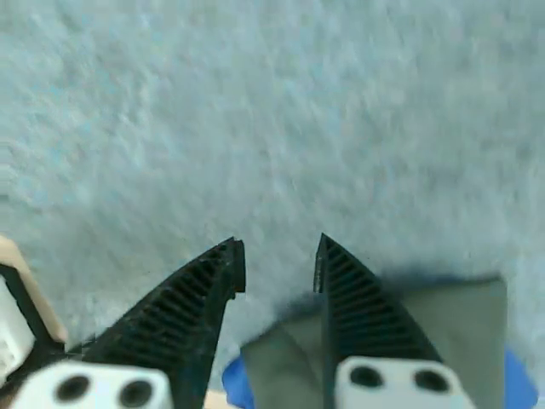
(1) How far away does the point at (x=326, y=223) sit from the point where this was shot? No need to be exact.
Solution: 23 cm
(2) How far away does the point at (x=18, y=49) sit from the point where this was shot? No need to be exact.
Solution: 18 cm
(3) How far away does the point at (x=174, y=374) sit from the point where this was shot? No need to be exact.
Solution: 8 cm
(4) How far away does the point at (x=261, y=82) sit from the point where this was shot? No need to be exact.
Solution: 19 cm
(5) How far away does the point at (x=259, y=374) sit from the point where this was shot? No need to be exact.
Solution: 23 cm
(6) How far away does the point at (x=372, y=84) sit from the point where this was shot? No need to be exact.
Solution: 19 cm
